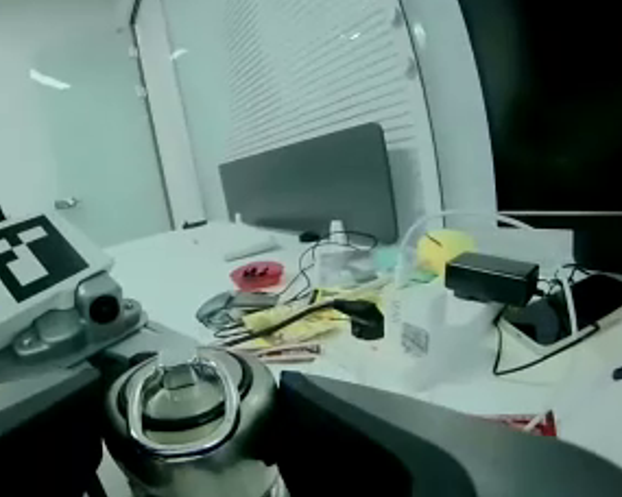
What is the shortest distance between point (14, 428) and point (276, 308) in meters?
0.412

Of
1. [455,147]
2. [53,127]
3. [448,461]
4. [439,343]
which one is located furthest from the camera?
[53,127]

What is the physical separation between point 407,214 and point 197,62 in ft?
3.711

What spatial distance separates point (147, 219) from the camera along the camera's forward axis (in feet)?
7.591

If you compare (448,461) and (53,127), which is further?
(53,127)

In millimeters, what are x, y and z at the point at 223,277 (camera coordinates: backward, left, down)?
(-646, 171, 61)

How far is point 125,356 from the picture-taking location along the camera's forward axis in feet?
0.527

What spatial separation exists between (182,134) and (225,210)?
59.2 centimetres

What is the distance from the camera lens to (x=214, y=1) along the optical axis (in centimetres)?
96.1

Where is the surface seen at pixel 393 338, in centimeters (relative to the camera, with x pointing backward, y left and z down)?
(-30.1, -7.4, 7.9)

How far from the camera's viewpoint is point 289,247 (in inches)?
32.56

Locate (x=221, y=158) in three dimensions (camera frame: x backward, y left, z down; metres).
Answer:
(-1.291, 0.356, -0.376)

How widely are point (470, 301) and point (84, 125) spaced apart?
8.475 feet

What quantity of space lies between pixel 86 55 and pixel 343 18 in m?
2.344

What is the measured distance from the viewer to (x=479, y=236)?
1.824 feet

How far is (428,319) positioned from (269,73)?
2.755 feet

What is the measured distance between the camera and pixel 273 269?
629mm

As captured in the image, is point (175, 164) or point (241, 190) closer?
point (241, 190)

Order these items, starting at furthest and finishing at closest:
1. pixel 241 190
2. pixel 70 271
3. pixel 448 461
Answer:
pixel 241 190 > pixel 70 271 > pixel 448 461

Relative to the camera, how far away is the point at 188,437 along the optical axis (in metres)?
0.085

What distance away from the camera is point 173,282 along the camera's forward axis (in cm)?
65.2

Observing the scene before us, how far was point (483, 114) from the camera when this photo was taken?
0.490 m

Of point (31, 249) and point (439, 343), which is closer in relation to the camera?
point (31, 249)
